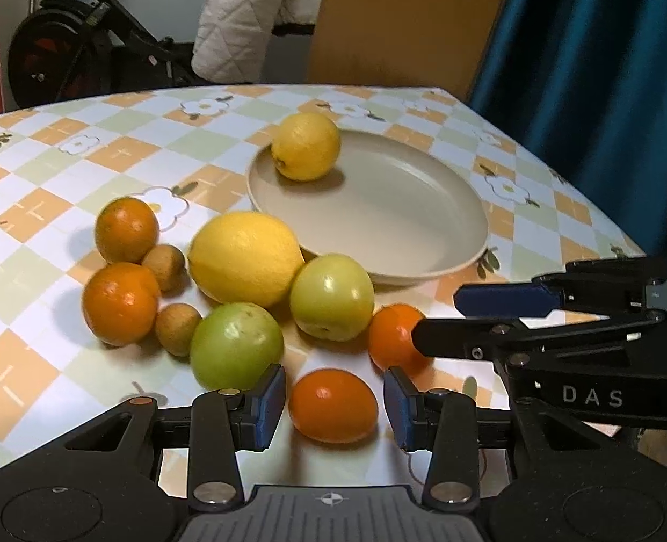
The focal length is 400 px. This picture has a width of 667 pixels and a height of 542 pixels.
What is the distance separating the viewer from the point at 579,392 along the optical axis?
0.097 meters

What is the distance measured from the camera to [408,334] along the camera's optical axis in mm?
203

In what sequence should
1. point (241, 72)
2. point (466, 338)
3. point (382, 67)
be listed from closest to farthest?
point (466, 338) < point (382, 67) < point (241, 72)

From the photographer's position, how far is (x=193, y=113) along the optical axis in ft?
1.333

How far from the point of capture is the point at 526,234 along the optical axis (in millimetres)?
356

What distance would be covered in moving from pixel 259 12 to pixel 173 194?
2.023ft

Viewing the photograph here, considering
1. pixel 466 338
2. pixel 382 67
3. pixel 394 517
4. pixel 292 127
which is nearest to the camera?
pixel 394 517

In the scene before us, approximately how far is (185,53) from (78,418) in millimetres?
1008

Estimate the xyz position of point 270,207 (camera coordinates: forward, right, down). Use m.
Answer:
(0.299, -0.048, -0.048)

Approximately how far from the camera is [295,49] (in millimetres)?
1052

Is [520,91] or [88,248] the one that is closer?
[88,248]

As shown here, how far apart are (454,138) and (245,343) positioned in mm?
423

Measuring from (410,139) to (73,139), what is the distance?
37.4cm

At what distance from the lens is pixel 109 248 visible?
212 millimetres

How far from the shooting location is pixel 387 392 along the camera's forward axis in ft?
0.474

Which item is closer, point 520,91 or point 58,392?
point 58,392

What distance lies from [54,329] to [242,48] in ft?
2.458

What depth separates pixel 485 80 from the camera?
2.117 ft

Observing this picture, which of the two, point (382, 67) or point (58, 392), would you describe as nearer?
point (58, 392)

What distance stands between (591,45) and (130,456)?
2.354 feet

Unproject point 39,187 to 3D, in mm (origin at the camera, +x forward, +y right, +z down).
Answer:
(272, -252, -73)

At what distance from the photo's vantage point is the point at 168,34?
3.655ft

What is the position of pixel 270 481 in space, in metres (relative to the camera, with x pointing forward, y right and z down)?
(0.166, -0.029, 0.097)
